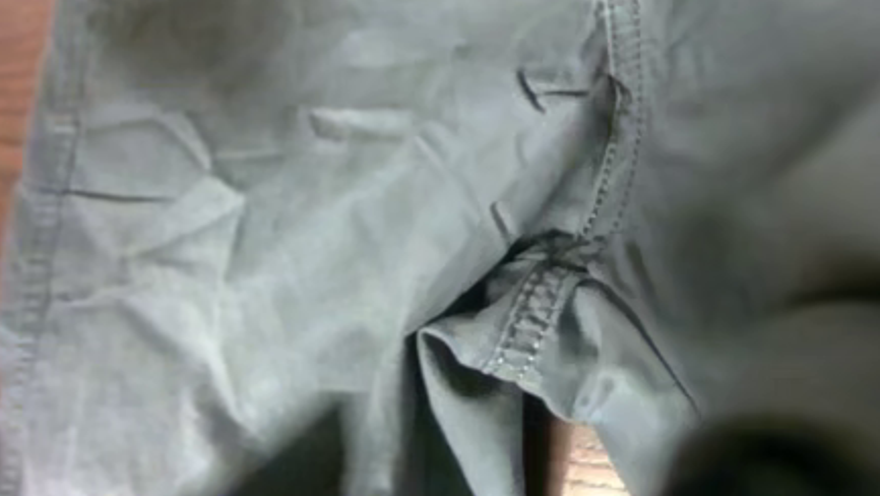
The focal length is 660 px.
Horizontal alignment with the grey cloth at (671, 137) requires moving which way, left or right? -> Easy: right.
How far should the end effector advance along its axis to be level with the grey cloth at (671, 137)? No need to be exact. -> Close to 11 centimetres.
